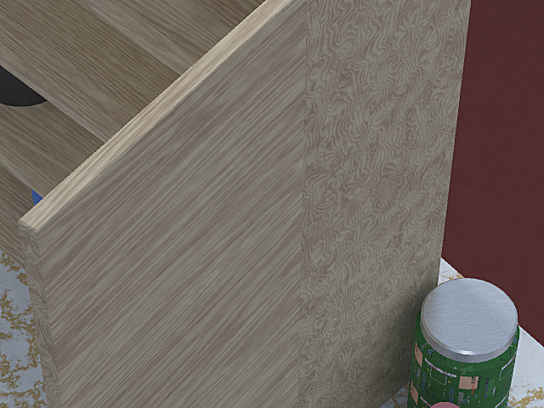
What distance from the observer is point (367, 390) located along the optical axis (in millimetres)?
1540

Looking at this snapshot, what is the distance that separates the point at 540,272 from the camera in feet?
8.522

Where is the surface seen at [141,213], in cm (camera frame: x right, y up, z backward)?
(-7.7, -0.6, -105.3)

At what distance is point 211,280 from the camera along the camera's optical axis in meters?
1.179

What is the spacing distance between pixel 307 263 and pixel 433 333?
19.0 centimetres

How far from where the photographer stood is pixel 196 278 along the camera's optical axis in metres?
1.159

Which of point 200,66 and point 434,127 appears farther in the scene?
point 434,127

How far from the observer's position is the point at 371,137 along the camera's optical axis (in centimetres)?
128.0

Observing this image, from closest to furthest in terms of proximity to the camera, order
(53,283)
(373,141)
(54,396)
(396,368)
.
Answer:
(53,283) < (54,396) < (373,141) < (396,368)

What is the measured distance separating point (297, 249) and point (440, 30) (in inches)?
7.36

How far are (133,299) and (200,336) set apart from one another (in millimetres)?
119

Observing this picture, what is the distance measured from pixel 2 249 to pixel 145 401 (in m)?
0.548

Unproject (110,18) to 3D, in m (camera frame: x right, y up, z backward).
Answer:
(-0.117, 0.135, -1.291)

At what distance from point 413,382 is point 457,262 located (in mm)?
1097

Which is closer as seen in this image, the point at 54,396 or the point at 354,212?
the point at 54,396

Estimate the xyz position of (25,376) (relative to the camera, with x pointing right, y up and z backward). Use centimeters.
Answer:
(-22.2, -15.5, -160.6)

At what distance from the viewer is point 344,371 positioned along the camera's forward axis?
1.478 m

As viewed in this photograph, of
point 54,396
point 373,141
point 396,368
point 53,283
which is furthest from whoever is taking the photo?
point 396,368

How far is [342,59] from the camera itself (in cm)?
118.5

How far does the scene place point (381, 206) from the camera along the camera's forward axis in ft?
4.452

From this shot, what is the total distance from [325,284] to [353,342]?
0.388 feet

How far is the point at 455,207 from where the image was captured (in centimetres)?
267.9
